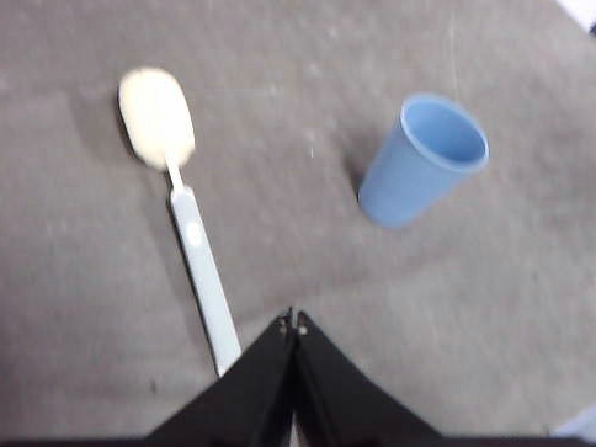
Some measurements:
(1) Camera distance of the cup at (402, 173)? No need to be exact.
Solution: Approximately 46 centimetres
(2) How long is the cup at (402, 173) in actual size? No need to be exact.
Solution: Approximately 12 centimetres
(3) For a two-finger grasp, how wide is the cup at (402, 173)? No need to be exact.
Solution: Approximately 7 centimetres
